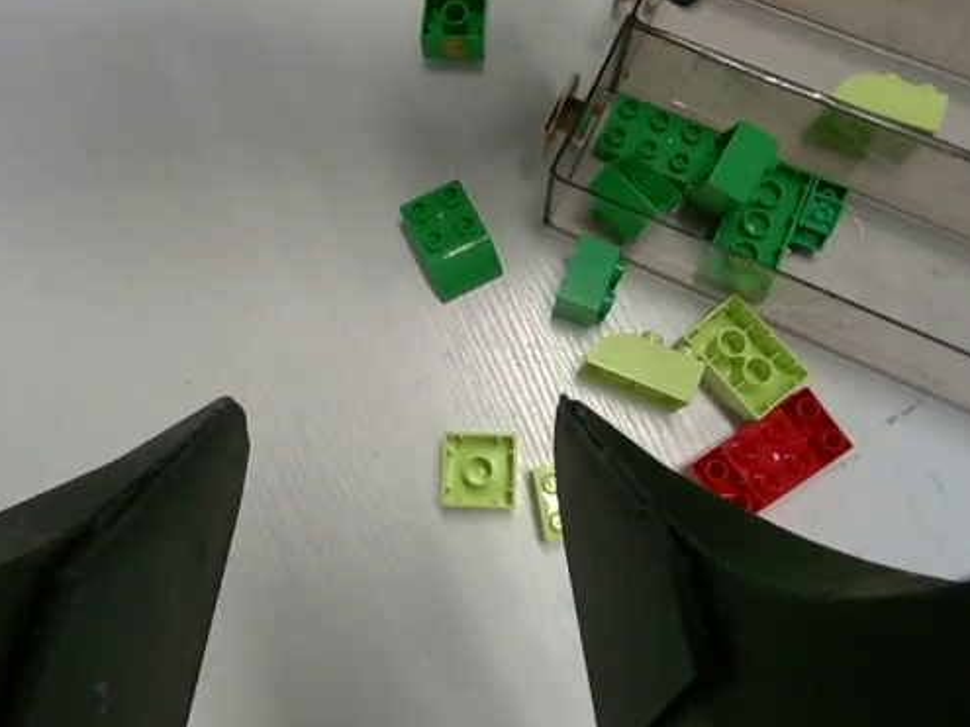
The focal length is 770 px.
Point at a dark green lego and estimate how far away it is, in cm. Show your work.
Location: (455, 8)
Opposite edges: (422, 21), (485, 21)
Apparent span = 485 - 422 = 63 px
Physical span: about 3.2 cm
Depth = focal length * physical span / apparent span = 770 * 3.2 / 63 = 39.1 cm
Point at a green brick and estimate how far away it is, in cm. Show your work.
Location: (755, 371)
Opposite edges: (703, 319), (780, 400)
Apparent span = sqrt((780 - 703)^2 + (400 - 319)^2) = 112 px
Physical span: about 4.8 cm
Depth = focal length * physical span / apparent span = 770 * 4.8 / 112 = 33.0 cm
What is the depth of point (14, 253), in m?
0.391
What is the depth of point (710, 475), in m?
0.325
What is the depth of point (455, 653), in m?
0.333
